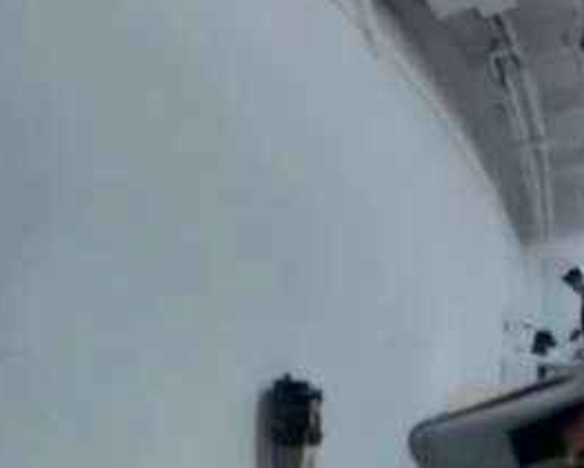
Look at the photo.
Query: How far apart, point to point, are pixel [427, 389] and pixel [54, 271] (inches)? Roughly is fine. Digits only.
Result: 48
Query: How far apart, point to point, are pixel [414, 151] and pixel [125, 222] (inches)? Roughly is fine. Digits only.
Result: 48
Query: How far apart, point to point, are pixel [280, 435] and pixel [456, 174] (inches)? Roughly is fine. Digits only.
Result: 74
Query: Find out if pixel [456, 174] is farther than 200 inches from the camera
Result: No.
